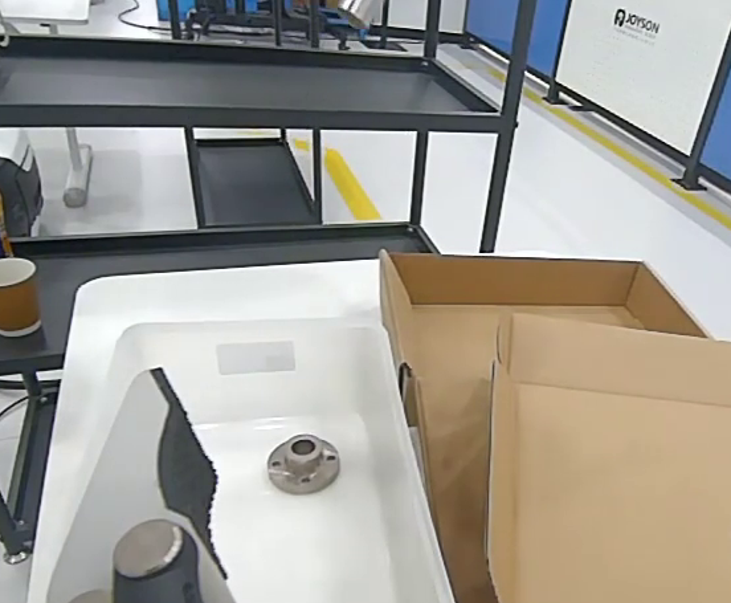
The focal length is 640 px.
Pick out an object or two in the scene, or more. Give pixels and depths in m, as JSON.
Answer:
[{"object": "black shelf cart", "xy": [182, 80], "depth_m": 0.986}]

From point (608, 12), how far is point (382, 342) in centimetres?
330.9

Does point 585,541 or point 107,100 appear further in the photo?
point 107,100

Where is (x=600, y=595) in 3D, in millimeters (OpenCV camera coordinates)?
(126, 166, 336)

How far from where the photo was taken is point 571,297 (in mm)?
739

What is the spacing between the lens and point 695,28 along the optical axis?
2.57 meters

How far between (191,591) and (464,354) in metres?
0.55

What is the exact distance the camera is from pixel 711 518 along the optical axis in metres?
0.36

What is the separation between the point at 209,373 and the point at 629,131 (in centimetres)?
308.5

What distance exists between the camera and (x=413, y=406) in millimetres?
472

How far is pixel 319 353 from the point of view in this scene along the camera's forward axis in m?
0.55

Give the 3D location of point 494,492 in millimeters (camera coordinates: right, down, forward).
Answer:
(69, 110, 355)

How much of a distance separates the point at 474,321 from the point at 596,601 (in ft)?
1.20

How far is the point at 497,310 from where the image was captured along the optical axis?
689mm

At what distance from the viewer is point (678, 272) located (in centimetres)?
197.8

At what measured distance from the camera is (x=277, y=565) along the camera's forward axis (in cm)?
44.1

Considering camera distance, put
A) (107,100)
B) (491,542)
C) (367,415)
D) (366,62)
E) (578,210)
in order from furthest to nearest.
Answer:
1. (578,210)
2. (366,62)
3. (107,100)
4. (367,415)
5. (491,542)

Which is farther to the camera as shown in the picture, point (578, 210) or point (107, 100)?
point (578, 210)
